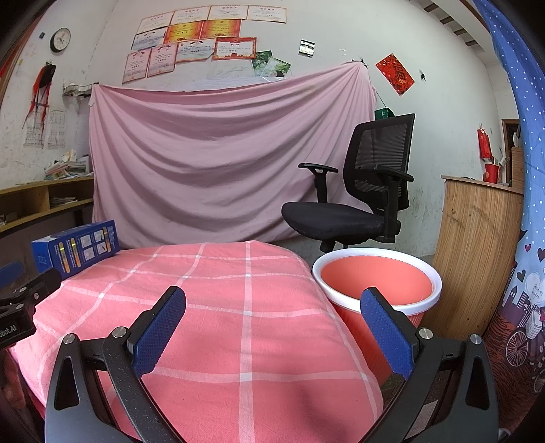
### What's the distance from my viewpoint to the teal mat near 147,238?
I can't answer that: there isn't a teal mat in the photo.

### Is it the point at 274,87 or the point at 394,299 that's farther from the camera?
The point at 274,87 sits farther back.

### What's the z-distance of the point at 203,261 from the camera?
Around 398 millimetres.

